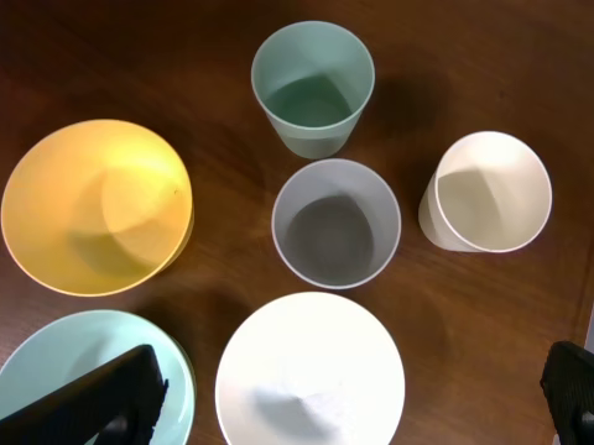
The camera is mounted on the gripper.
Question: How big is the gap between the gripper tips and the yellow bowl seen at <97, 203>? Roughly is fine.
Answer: 29 cm

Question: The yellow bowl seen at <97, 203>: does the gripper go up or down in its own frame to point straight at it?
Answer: down

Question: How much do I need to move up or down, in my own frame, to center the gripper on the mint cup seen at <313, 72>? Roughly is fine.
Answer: up 4 cm

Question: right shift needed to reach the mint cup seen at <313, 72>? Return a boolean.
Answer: false

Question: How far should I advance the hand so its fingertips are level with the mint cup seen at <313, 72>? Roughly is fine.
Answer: 25 cm

